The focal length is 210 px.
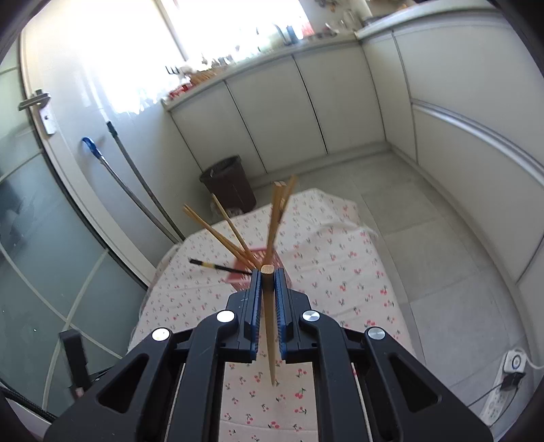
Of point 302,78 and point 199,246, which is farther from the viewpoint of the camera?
point 302,78

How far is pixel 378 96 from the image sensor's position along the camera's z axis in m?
0.913

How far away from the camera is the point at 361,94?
3.105ft

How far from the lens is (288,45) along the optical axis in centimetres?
106.8

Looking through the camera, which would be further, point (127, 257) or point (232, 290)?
point (127, 257)

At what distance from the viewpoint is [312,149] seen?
3.972ft

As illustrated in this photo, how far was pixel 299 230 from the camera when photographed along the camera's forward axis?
1.671 feet

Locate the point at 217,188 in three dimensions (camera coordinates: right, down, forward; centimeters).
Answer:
(-27.1, -19.4, 109.3)

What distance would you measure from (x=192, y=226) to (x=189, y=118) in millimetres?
669

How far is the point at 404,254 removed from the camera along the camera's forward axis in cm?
61.3

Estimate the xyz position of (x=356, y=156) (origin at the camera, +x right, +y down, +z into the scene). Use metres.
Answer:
(0.566, -0.436, 1.215)

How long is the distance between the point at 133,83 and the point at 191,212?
1047 mm

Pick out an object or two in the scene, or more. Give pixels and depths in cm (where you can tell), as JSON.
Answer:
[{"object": "pink holder", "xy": [269, 260]}, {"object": "power strip", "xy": [494, 401]}, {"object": "brown waste bin", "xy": [228, 183], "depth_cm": 107.8}]

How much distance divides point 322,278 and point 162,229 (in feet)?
2.007

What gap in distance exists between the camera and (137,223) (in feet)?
2.378

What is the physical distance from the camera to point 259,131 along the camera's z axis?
115.5 cm

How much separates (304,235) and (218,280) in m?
0.236

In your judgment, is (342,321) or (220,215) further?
(220,215)
